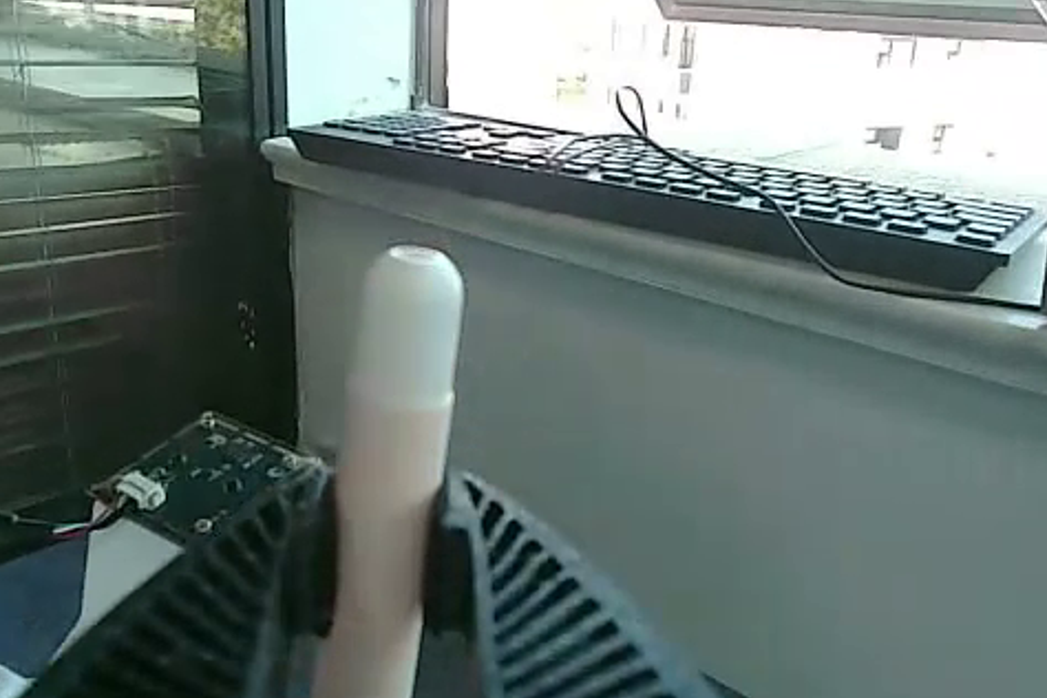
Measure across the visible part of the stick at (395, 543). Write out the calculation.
Physical span ≈ 1.1 cm
Endpoints: (339, 537), (427, 547)
Span in the image = √((427 − 339)² + (547 − 537)²) = 89 px
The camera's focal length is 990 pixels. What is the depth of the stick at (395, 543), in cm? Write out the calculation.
Distance from the camera = focal length × physical span ÷ span in the image = 990 × 1.1 ÷ 89 = 12.2 cm
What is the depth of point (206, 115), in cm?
77.3
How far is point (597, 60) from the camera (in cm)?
101.8
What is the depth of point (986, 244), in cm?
42.0
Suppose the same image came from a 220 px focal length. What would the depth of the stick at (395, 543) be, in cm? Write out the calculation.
Distance from the camera = focal length × physical span ÷ span in the image = 220 × 1.1 ÷ 89 = 2.7 cm
